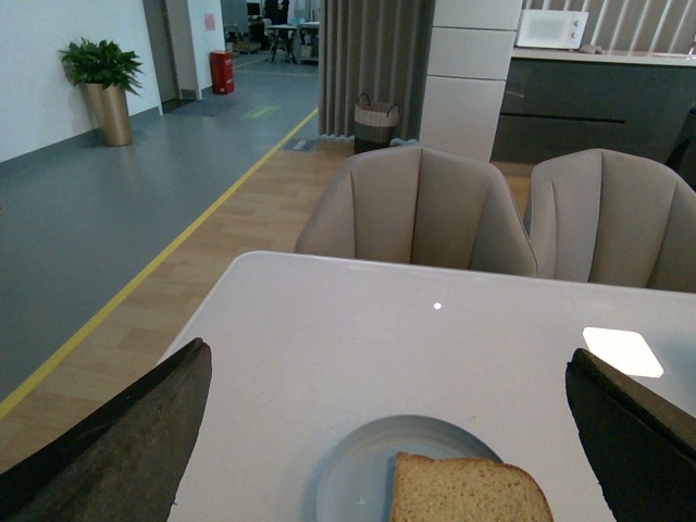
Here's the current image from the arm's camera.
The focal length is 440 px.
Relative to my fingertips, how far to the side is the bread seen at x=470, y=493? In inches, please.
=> 4.1 in right
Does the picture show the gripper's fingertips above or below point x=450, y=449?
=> above
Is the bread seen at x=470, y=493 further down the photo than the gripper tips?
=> yes
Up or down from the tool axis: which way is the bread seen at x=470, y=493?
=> down
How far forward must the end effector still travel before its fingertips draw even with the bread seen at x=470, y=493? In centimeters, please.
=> 16.3 cm
